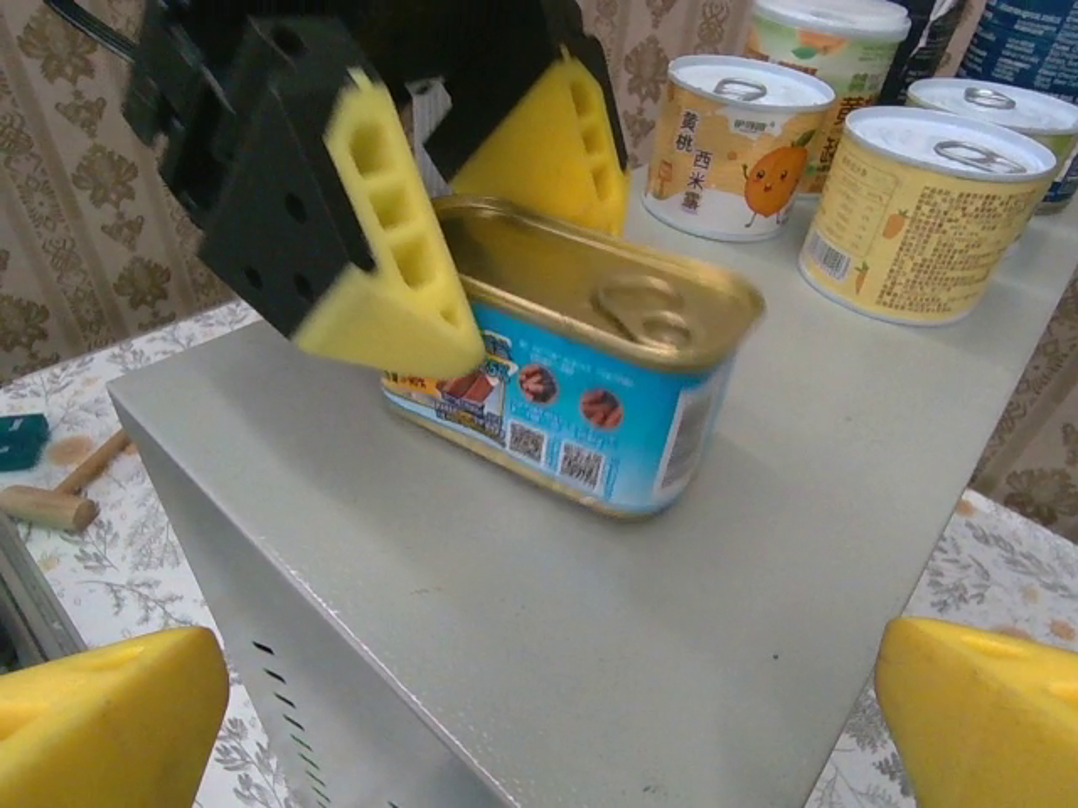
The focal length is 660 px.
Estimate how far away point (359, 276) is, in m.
0.128
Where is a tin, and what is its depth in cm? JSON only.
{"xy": [612, 337], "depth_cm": 14.0}
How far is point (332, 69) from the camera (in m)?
0.125
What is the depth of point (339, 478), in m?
0.174
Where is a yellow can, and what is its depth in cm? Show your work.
Position in the image: (930, 194)
Edges: (828, 183), (1007, 246)
Span in pixels = √((1007 - 828)² + (246 - 183)²) = 190 px
Actual span ≈ 6.9 cm
Depth = focal length · actual span / span in pixels = 660 · 6.9 / 190 = 24.0 cm
